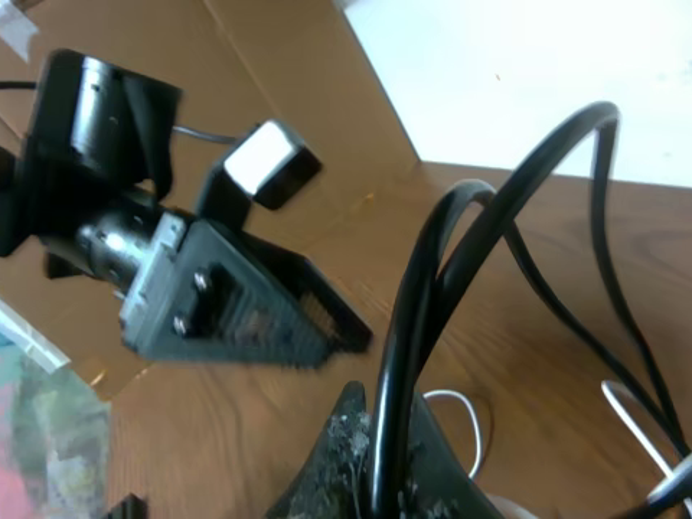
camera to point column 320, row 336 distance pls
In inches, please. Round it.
8

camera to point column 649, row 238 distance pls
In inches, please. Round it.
20

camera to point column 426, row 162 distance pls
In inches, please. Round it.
40

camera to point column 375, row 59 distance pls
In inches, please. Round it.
37

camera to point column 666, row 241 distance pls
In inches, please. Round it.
19

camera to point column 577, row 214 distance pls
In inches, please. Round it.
24

